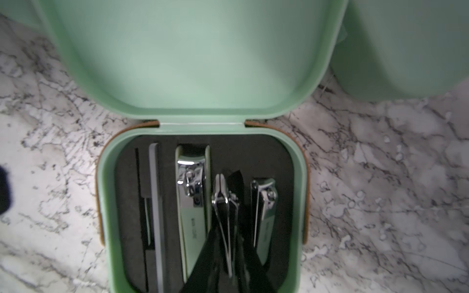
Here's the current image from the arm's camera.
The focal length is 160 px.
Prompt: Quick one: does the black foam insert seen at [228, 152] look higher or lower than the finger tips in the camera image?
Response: higher

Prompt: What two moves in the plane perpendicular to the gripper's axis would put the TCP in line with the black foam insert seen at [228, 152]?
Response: left 0.1 cm, up 4.1 cm

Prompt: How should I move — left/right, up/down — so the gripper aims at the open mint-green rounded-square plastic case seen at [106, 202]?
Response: left 6.7 cm, up 2.1 cm

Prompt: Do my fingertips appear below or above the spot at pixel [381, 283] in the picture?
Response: above

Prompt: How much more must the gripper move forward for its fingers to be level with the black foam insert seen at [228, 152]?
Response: 1.9 cm

